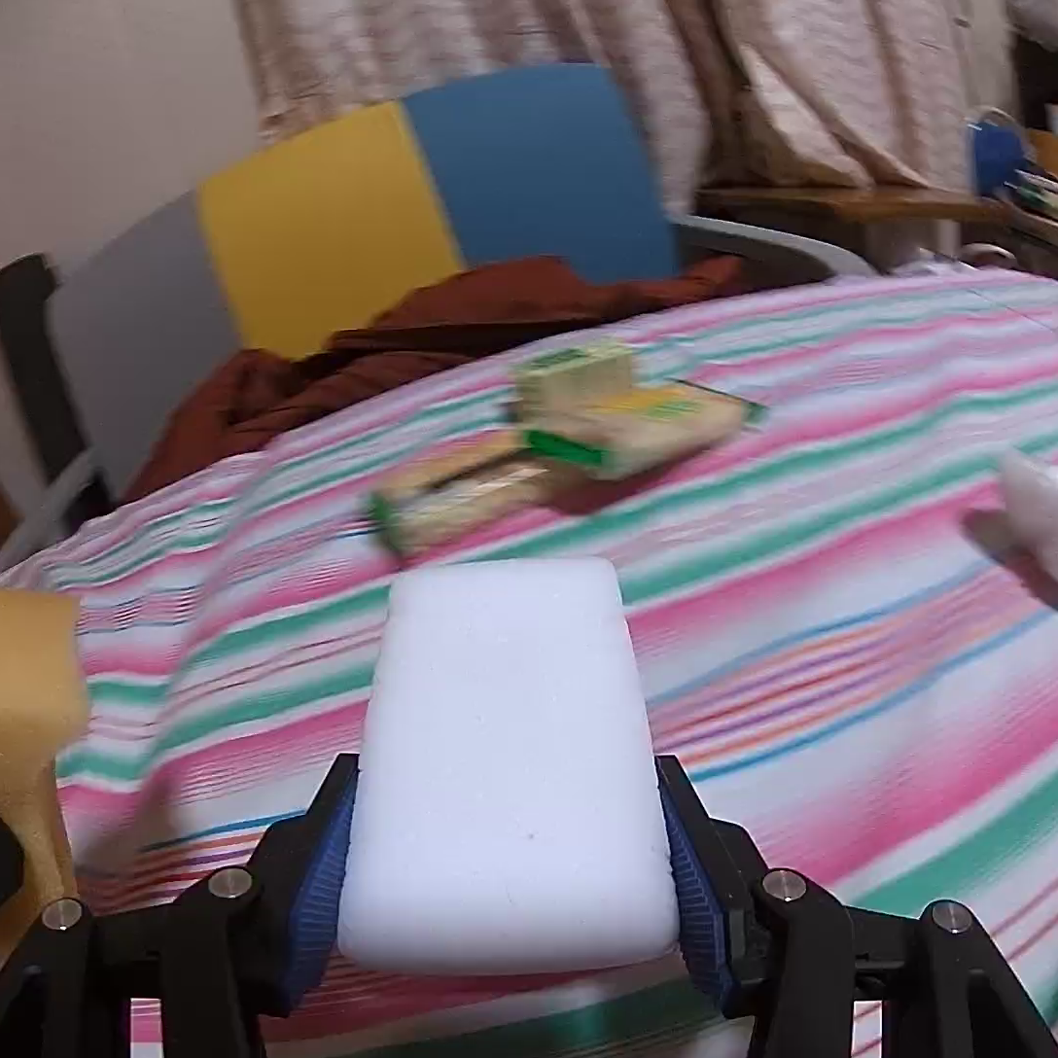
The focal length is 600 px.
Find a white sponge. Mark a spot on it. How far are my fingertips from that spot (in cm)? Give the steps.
Where the fingertips would meet: at (508, 773), depth: about 12.9 cm
White sponge: at (509, 765), depth: about 10.8 cm
Forward = object depth - fingertip depth = 10.8 - 12.9 = -2.1 cm
Right of the fingertips: about 0.0 cm
Down from the fingertips: about -0.8 cm
Total distance = sqrt(forward^2 + right^2 + down^2) = sqrt((-2.1)^2 + 0.0^2 + (-0.8)^2) = 2.2 cm
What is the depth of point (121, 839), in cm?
18.0
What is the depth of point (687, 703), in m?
0.160
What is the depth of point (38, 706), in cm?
9.3
